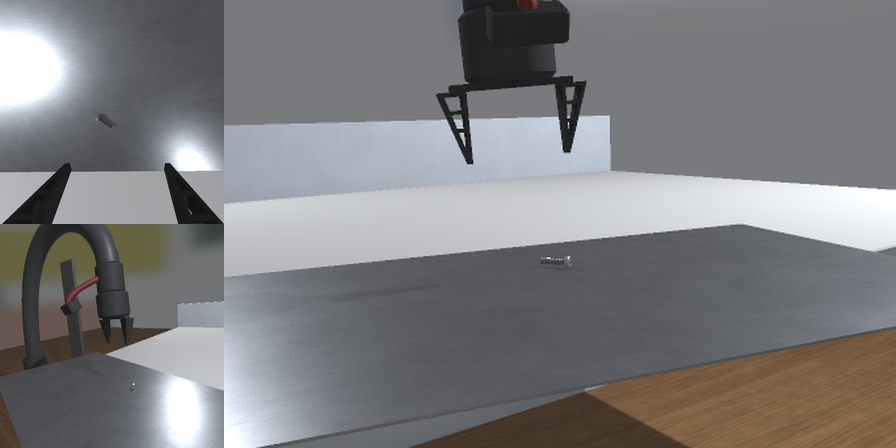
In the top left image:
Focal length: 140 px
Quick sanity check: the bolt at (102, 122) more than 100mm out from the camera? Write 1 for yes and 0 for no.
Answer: 1
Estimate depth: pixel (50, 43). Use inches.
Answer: 7.6in
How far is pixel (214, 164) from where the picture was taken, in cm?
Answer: 23.9cm
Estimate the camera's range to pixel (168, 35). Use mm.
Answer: 163mm
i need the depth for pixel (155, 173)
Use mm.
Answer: 273mm
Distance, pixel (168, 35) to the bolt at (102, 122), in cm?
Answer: 15.3cm
